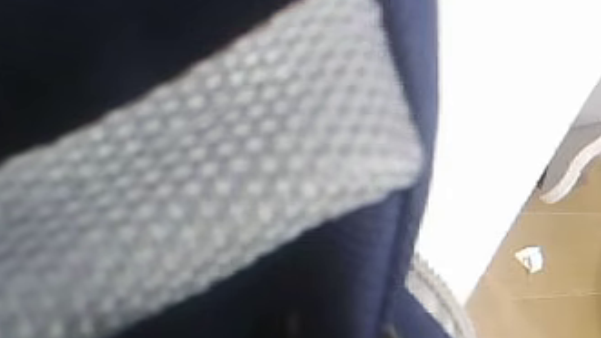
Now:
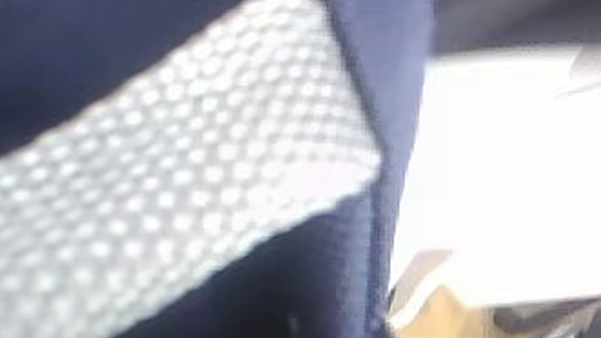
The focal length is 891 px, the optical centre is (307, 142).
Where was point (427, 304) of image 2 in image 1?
[584, 175]
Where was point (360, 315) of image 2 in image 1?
moved
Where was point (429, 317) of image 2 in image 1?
[586, 190]
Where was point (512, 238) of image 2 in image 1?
out of view
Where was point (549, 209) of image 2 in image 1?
out of view
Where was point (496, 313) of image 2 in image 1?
out of view
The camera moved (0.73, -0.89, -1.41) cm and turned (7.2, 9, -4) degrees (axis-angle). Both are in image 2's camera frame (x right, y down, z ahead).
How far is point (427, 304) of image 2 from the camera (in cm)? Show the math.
Same point in image 1: (584, 175)
Lens distortion: small
Without the rotation = (584, 175) rotated by (-7.2, -9, 4) degrees = (432, 299)
Parallax in x = 432 - 427 = 5 px, too small to triangulate
Depth by eye ≈ 173.4 cm
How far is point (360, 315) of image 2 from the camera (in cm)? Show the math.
Same point in image 1: it moved, so can't triangulate
Depth by eye ≈ 9.7 cm
